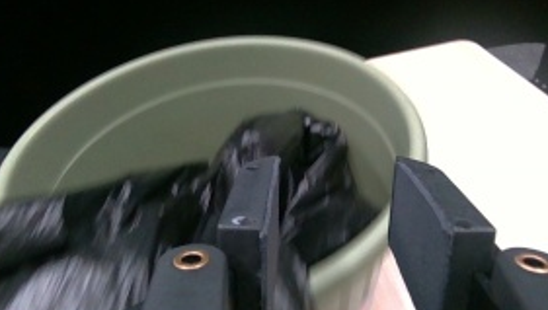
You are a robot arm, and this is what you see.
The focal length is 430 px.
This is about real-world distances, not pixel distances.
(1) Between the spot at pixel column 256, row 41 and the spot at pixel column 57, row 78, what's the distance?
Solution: 1.047 m
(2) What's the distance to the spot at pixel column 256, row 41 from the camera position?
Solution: 0.299 m
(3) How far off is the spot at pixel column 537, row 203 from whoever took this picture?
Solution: 0.395 m
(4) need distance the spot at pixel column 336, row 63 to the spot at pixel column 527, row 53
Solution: 1.469 m
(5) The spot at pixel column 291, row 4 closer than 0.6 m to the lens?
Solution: No
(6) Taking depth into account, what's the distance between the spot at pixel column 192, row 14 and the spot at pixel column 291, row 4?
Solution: 0.268 m
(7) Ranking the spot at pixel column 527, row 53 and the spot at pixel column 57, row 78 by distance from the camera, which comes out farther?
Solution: The spot at pixel column 527, row 53
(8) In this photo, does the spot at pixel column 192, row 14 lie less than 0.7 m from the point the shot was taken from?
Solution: No
